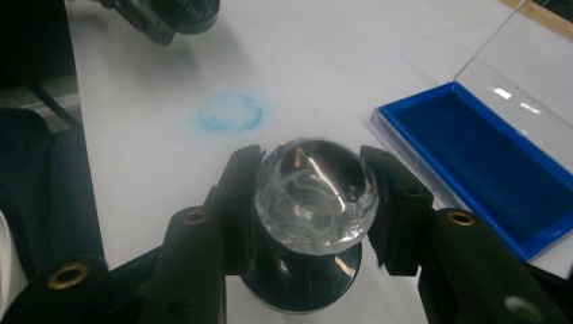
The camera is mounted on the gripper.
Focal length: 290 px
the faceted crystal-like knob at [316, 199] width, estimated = 3.5 cm.
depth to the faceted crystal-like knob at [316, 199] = 8.4 cm.
